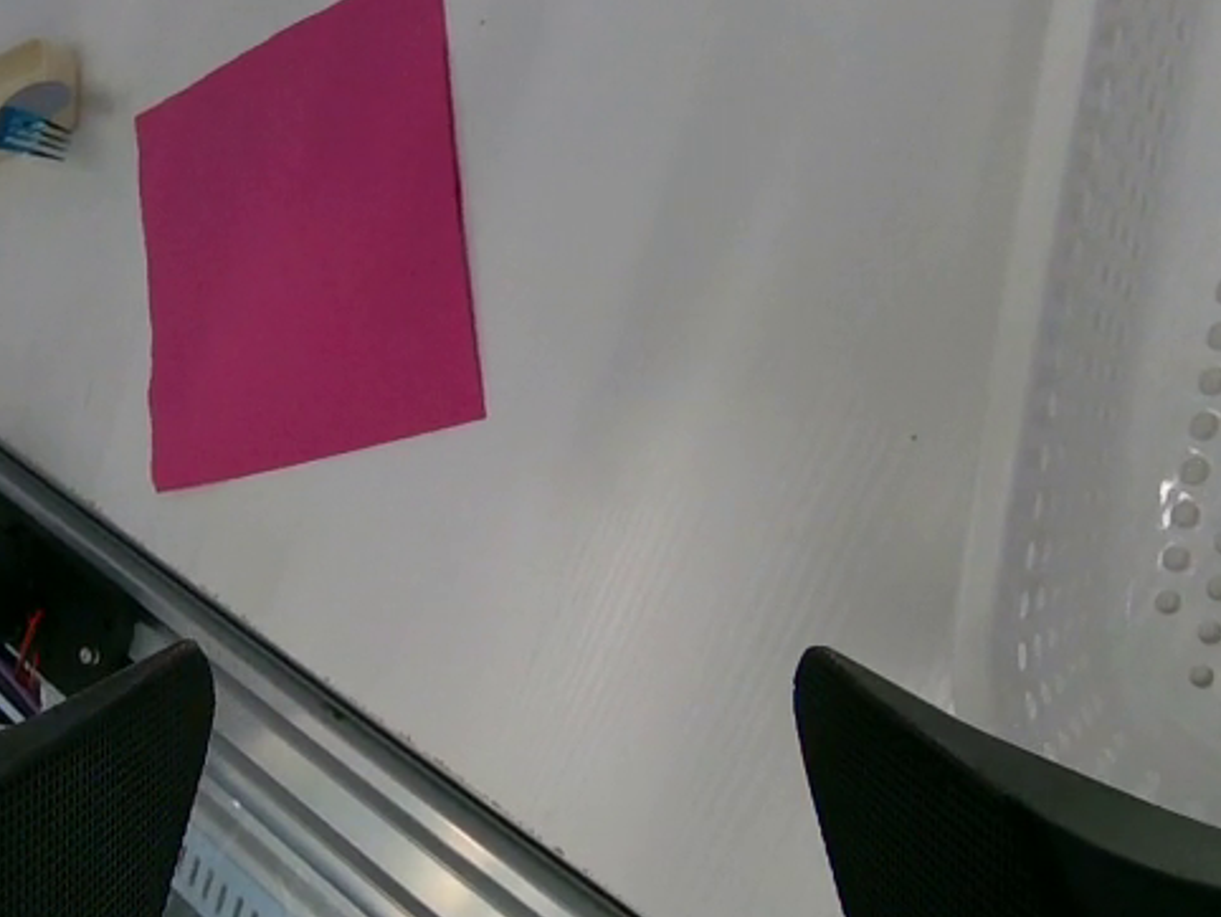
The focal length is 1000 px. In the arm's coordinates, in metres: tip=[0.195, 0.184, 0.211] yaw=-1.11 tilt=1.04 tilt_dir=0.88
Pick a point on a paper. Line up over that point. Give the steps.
Paper: at (300, 186)
Where the gripper would land: (863, 620)
Gap right in the image ≈ -0.246 m
Gap up in the image ≈ 0.190 m
Image right, in the arm's axes = (cos(yaw), sin(yaw)) = (cos(-1.11), sin(-1.11)) = (0.445, -0.896)
Image up, in the arm's axes = (-sin(yaw), cos(yaw)) = (0.896, 0.445)
Move = gap right × image right + gap up × image up = -0.246 × (0.445, -0.896) + 0.190 × (0.896, 0.445) = (0.061, 0.305) m
Goal = tip + move = (0.195, 0.184) + (0.061, 0.305) = (0.256, 0.489) m
Distance to move = √(0.061² + 0.305²) = 0.311 m
Lined up to begin with (within 0.02 m)? 0.311 ≥ 0.02, so no
